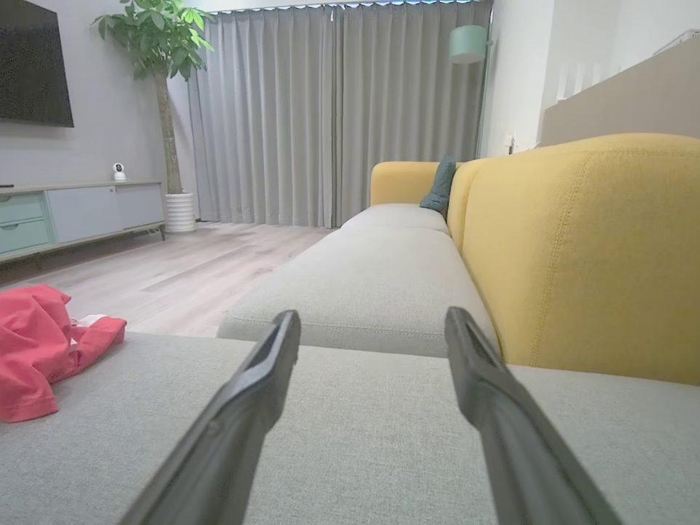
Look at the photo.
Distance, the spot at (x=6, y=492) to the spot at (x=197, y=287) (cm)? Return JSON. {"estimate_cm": 176}
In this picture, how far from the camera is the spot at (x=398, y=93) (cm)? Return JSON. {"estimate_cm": 357}
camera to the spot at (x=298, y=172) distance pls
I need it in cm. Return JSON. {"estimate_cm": 392}
